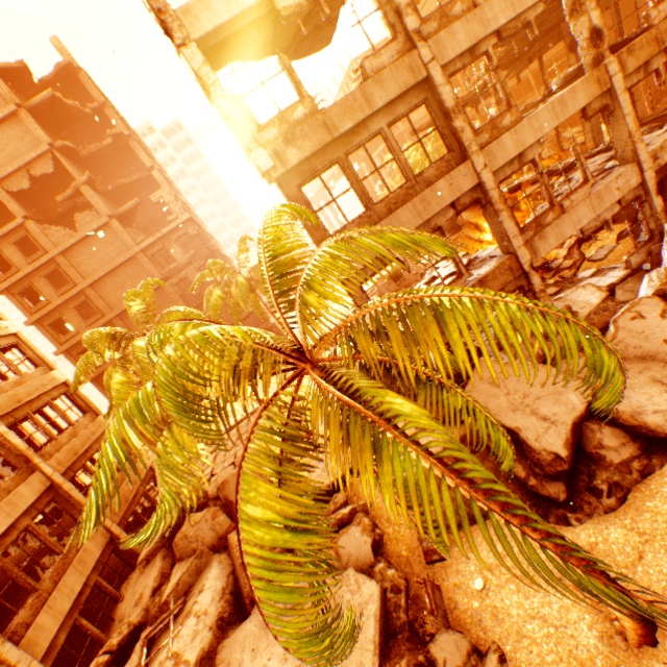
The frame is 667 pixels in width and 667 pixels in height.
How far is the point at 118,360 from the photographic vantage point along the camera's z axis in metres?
16.7

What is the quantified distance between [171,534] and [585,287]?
1699 centimetres

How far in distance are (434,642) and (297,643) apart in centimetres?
558

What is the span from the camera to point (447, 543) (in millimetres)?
2812

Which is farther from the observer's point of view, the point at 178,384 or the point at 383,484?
the point at 383,484

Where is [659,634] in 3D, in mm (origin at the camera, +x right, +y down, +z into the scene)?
(5142, 4747, 5266)

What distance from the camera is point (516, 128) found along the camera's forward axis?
30.6 feet

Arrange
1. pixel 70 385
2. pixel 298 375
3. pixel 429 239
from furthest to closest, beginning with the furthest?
pixel 70 385 > pixel 298 375 > pixel 429 239

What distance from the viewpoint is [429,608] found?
7484mm

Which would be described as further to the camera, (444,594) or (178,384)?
(444,594)

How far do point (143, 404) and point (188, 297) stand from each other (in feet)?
105

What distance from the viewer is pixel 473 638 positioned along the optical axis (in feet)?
22.7

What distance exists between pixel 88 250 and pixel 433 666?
108 ft

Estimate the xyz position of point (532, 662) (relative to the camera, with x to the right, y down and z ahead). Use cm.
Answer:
(357, 592, 600)

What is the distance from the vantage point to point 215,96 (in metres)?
7.54

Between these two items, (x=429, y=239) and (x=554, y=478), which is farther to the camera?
(x=554, y=478)

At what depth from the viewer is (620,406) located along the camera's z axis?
24.4 feet

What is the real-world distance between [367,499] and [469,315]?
2086mm

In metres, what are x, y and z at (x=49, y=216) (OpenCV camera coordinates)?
(-25.49, -10.52, 29.94)

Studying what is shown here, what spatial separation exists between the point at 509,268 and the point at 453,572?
8.32 m

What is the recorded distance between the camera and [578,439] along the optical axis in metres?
7.63

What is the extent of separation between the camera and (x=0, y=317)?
15.4 meters

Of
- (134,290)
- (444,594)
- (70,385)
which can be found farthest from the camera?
(70,385)
